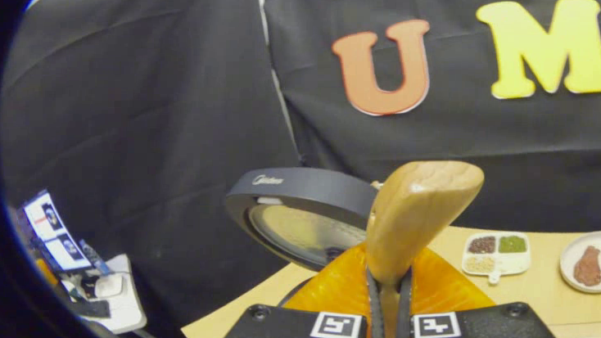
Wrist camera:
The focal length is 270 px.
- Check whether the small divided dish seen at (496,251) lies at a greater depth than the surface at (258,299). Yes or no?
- no
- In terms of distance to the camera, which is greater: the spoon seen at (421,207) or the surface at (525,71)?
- the surface at (525,71)
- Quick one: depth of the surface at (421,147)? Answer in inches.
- 28.5in
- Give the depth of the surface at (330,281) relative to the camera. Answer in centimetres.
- 10.8cm
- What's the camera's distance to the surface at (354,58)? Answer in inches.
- 28.2in
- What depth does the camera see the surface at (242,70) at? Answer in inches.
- 35.3in
